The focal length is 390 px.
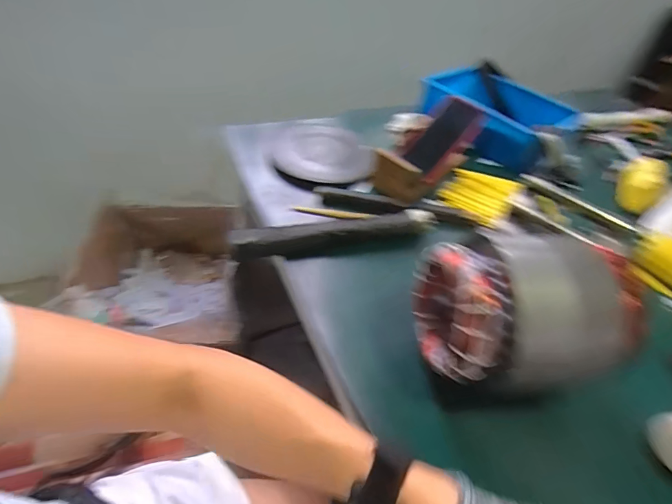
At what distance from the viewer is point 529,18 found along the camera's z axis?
1.521 meters

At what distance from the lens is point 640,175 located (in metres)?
0.724

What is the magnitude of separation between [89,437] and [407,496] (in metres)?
0.512

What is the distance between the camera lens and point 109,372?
242 mm

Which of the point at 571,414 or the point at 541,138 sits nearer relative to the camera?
the point at 571,414

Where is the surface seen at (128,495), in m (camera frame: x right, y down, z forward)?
(-0.235, 0.276, 0.438)

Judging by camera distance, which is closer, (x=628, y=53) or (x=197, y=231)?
(x=197, y=231)

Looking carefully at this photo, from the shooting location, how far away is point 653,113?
1013mm

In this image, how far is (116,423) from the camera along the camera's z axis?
0.852ft

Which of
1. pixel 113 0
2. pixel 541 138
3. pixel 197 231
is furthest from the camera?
pixel 197 231

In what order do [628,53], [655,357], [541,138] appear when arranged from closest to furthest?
[655,357] → [541,138] → [628,53]

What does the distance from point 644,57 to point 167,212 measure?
199.5 cm

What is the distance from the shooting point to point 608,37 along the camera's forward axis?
1.611 meters

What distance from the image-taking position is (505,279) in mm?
355

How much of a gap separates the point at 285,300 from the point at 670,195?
74.5 centimetres

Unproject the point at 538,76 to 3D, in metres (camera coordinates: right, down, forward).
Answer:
(0.915, -0.790, 1.744)

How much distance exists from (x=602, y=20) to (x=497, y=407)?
6.016ft

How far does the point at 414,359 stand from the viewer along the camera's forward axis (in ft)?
1.404

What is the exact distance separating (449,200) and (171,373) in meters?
0.514

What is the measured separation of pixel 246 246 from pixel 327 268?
0.110 meters

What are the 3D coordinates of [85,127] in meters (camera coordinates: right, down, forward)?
(-0.540, -0.268, 0.834)

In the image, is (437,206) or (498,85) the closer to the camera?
(437,206)

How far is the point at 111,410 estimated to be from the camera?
0.248 meters
